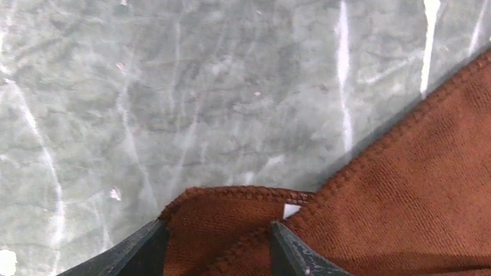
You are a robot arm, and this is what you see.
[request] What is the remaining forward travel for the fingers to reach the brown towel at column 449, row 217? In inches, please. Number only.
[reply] 0.7
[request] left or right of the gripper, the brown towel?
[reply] right
